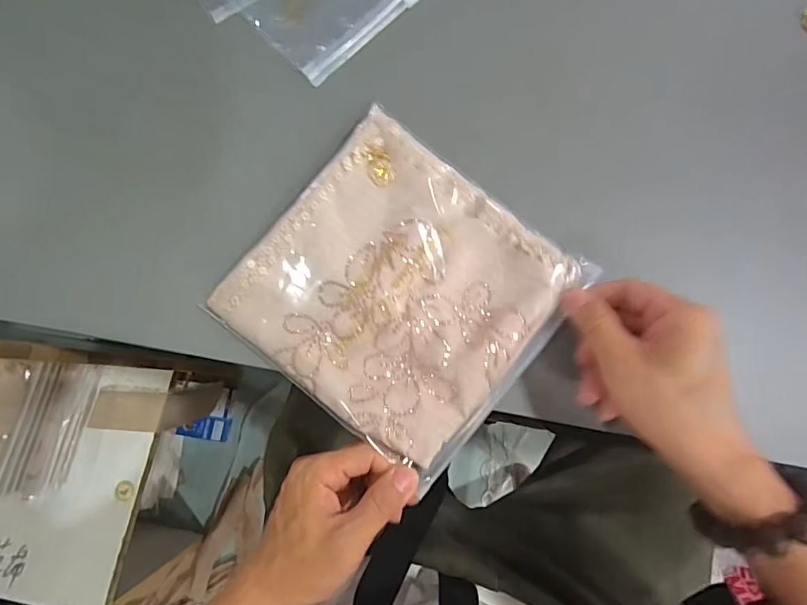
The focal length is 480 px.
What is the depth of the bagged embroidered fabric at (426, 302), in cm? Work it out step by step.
Edge pixels: (296, 198), (515, 383)
Real size ≈ 19.8 cm
Apparent size = √((515 - 296)² + (383 - 198)²) = 287 px
Distance = focal length · real size / apparent size = 480 · 19.8 / 287 = 33.1 cm
